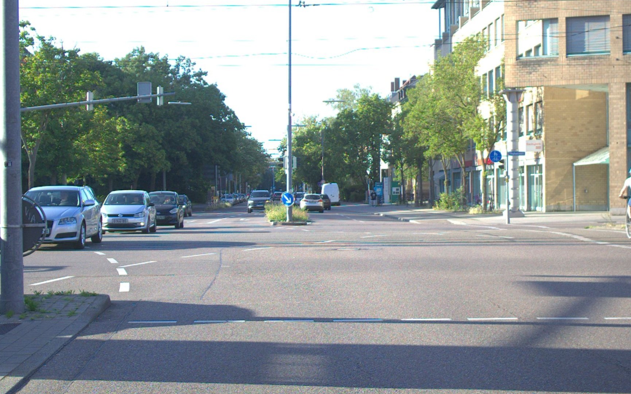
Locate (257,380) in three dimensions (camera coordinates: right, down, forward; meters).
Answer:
(-0.43, 1.35, 9.26)

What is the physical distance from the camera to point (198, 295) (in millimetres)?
15714

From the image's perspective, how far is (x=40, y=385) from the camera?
9.12m

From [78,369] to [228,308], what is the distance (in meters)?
4.42

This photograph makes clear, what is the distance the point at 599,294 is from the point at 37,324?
700 centimetres

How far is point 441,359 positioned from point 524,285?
6797 mm

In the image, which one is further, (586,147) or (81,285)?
(586,147)

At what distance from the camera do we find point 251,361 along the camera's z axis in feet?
33.5

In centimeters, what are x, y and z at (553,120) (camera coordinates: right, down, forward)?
(1450, -464, 7591)

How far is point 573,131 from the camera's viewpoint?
249ft

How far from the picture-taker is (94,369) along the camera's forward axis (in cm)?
981

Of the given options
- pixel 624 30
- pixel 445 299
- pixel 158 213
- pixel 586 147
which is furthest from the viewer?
pixel 586 147

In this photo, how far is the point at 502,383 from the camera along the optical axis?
29.6ft

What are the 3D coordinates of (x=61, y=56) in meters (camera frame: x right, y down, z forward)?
(-15.76, -8.63, 77.27)

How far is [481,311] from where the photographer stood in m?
13.7

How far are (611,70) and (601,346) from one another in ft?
182

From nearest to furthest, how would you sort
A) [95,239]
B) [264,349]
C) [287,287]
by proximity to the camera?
[264,349], [287,287], [95,239]

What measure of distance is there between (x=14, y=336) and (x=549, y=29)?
68.9 metres

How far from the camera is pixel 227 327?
40.9 feet

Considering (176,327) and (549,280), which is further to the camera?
(549,280)

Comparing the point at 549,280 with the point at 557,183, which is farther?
the point at 557,183

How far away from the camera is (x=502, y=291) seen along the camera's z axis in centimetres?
1577

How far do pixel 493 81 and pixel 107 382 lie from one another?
7208cm
